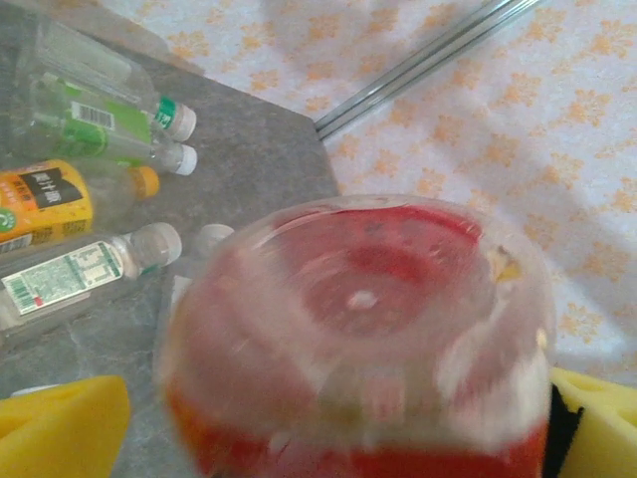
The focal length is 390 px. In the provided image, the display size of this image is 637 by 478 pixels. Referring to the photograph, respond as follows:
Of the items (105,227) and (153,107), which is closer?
(105,227)

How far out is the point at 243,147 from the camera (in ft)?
1.884

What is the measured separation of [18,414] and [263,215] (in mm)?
485

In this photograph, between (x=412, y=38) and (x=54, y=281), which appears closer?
(x=54, y=281)

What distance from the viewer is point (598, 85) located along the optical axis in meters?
0.541

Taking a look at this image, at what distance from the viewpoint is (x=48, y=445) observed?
0.069 meters

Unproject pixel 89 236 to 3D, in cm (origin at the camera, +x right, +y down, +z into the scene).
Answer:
(-17.2, -0.3, 29.8)

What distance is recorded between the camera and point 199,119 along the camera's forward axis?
523mm

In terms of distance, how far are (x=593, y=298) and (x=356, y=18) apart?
1.702 feet

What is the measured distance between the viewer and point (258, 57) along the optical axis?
0.567 m

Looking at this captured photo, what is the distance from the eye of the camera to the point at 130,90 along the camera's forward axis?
0.379 metres

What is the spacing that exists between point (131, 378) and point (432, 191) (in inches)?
21.50

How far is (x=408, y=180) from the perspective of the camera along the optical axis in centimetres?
71.3

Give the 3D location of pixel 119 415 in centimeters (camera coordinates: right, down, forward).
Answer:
(-4.6, 4.2, 9.2)

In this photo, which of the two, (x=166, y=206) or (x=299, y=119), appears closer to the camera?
(x=166, y=206)

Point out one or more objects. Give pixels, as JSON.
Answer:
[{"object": "red-based bottle", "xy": [358, 330]}]

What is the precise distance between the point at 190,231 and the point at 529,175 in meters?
0.500

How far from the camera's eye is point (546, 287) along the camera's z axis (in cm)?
58.0
